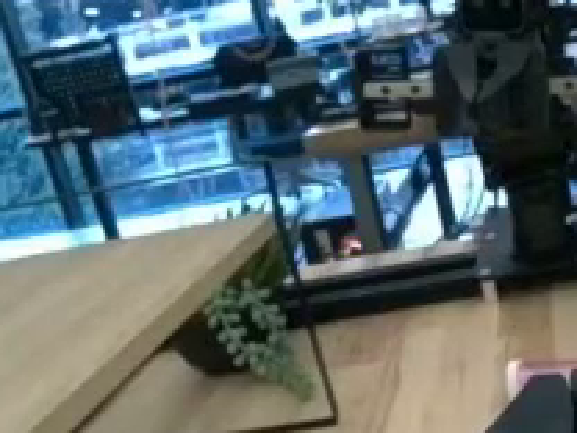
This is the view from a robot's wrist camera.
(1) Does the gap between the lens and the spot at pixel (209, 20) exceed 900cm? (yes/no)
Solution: no
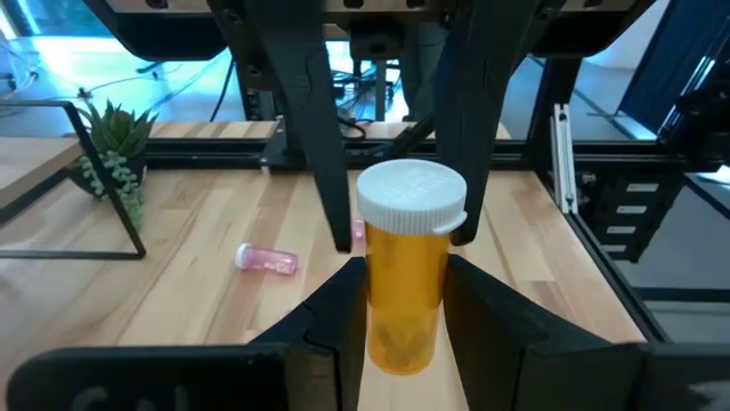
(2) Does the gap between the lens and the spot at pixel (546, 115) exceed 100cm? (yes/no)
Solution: no
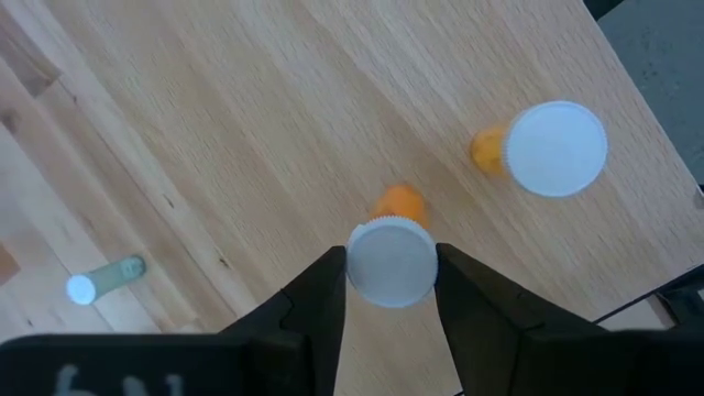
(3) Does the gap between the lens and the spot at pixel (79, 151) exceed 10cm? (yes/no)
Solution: yes
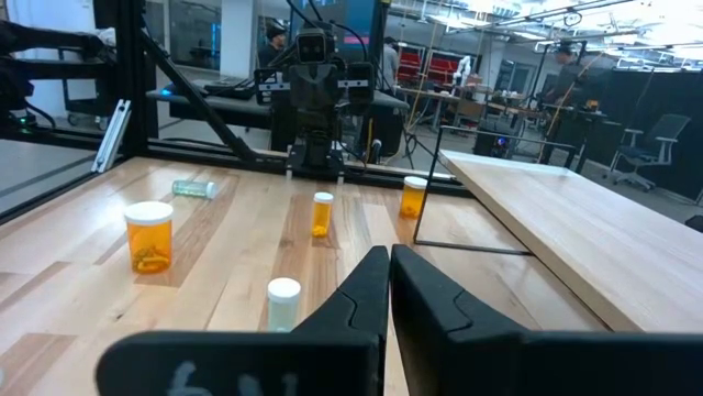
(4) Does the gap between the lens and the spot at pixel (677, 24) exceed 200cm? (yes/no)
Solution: yes
